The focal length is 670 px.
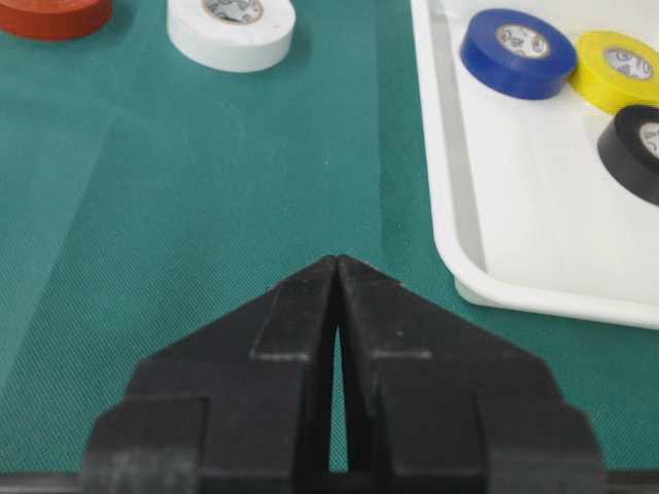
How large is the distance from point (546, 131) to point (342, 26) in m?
0.145

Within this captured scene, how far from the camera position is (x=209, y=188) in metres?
0.324

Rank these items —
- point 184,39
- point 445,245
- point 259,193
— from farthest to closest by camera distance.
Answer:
point 184,39 > point 259,193 > point 445,245

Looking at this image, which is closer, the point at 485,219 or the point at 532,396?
the point at 532,396

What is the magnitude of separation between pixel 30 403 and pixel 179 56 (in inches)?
8.52

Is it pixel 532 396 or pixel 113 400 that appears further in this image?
pixel 113 400

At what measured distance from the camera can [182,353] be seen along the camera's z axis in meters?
0.096

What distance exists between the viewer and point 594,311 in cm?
28.6

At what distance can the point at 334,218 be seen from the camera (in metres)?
0.328

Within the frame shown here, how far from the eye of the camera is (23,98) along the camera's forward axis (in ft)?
1.092

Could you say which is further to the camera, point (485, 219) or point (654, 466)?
point (485, 219)

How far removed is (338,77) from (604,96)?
6.79 inches

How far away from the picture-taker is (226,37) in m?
0.368

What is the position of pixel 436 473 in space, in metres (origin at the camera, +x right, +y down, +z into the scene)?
(0.011, 0.022, 0.066)

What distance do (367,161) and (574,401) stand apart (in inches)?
6.25

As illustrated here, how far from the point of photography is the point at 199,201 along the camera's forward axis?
318 mm

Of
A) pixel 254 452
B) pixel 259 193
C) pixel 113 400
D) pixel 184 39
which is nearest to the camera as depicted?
pixel 254 452

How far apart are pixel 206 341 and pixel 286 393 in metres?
0.031

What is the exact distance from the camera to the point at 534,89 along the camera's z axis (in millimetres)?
413

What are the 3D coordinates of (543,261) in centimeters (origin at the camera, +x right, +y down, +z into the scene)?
(11.0, 0.3, 33.8)

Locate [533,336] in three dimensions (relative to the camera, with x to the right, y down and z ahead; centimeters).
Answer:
(9.6, 3.6, 30.7)

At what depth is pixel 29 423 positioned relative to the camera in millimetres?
238

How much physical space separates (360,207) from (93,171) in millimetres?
130
